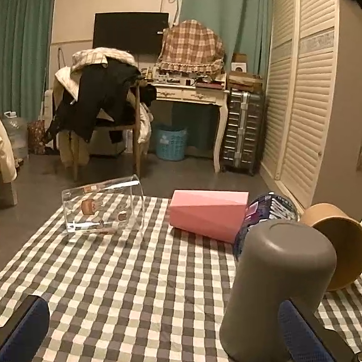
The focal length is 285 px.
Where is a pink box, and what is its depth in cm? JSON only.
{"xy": [208, 216], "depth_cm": 34.4}
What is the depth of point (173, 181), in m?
2.12
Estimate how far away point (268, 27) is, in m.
2.09
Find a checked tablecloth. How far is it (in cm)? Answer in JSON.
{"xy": [137, 318], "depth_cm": 23.6}
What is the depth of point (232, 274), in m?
0.30
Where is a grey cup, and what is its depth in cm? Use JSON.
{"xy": [275, 290], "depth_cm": 16.3}
